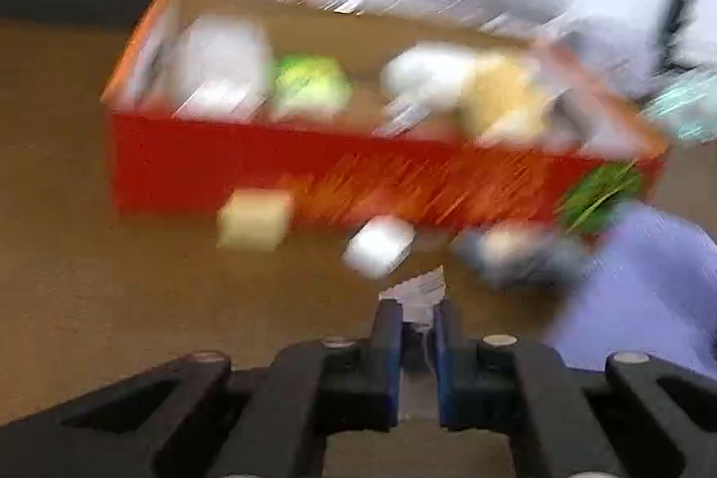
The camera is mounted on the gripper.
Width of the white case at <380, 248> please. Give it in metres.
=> 0.028 metres.
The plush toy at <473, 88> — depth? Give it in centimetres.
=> 46.1 centimetres.
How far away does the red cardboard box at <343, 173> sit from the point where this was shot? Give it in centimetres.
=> 30.4 centimetres.
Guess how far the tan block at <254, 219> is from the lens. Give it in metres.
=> 0.293 metres.
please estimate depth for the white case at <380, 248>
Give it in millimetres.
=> 313 millimetres.
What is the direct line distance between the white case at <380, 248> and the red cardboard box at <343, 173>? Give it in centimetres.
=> 4.3 centimetres.
